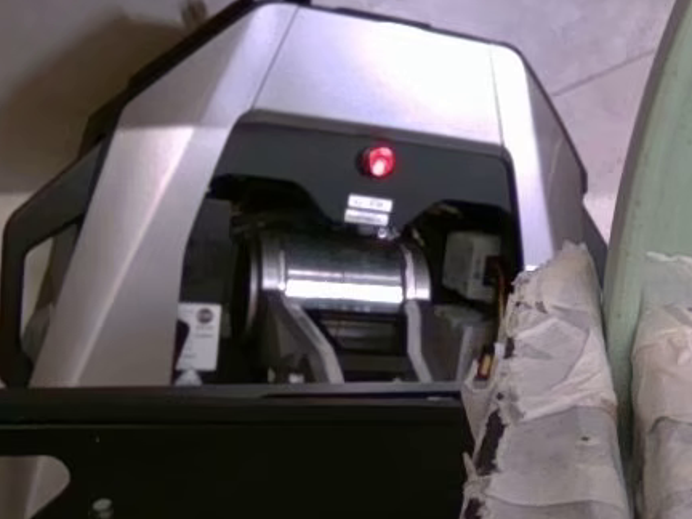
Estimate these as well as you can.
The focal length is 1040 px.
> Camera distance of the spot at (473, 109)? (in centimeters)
Roughly 95.2 cm.
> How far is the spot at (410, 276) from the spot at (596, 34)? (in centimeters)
It's about 46.3 cm.
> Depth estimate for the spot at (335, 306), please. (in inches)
37.5 in.
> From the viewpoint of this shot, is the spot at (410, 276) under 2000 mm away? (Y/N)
Y
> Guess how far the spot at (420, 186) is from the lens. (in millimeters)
The depth is 946 mm.
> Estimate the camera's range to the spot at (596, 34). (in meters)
I'd estimate 1.247 m.
